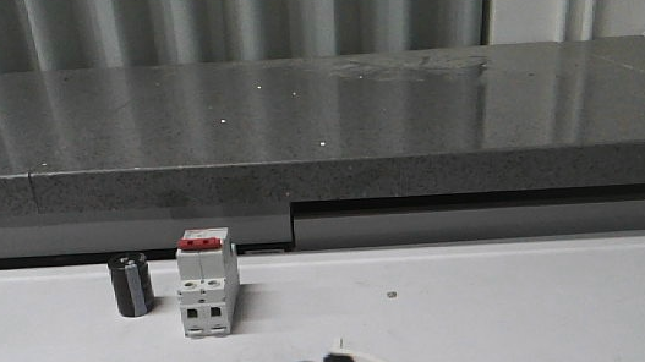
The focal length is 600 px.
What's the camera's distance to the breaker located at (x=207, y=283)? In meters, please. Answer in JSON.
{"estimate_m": 0.45}
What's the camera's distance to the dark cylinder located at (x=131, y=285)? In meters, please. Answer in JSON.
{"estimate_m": 0.48}
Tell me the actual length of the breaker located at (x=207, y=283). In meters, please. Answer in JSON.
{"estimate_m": 0.08}
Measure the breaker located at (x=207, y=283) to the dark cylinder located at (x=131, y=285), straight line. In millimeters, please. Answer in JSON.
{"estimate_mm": 69}
